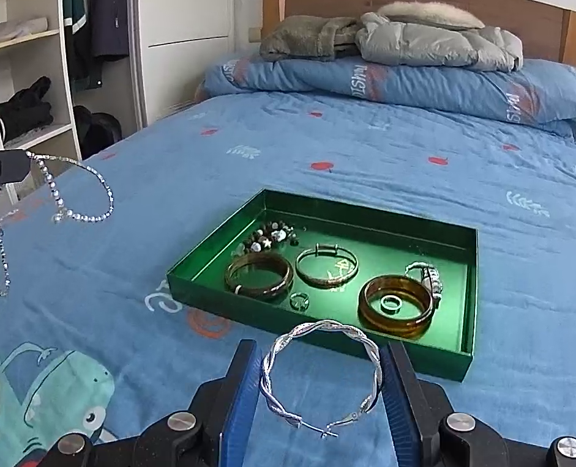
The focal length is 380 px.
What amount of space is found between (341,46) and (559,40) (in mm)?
1004

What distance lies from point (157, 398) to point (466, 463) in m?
0.29

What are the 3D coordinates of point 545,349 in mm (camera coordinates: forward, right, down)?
(295, 252, 113)

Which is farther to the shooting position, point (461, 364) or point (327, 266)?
point (327, 266)

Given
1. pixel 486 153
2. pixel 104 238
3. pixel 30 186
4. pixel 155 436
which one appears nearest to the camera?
pixel 155 436

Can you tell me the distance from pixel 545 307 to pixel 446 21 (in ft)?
4.05

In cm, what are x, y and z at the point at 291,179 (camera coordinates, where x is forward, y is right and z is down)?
(64.3, 0.5, -9.3)

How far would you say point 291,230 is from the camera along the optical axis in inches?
19.18

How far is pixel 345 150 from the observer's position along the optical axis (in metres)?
0.77

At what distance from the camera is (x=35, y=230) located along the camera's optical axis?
554mm

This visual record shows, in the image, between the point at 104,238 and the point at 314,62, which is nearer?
the point at 104,238

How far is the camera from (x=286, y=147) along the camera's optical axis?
2.610ft

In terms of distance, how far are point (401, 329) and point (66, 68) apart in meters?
1.41

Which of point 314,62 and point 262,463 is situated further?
point 314,62

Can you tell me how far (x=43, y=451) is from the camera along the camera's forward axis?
23.2cm

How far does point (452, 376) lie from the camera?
0.912 ft

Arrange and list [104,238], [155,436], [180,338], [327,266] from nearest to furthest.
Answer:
[155,436]
[180,338]
[327,266]
[104,238]

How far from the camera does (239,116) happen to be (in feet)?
3.50

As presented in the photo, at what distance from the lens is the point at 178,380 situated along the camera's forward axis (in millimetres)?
300

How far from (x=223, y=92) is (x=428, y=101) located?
77.8 cm

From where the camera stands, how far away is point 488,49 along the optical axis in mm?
1058

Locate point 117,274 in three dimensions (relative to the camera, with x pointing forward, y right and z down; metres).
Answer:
(0.429, -0.211, 0.047)

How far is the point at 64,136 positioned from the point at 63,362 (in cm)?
125.8
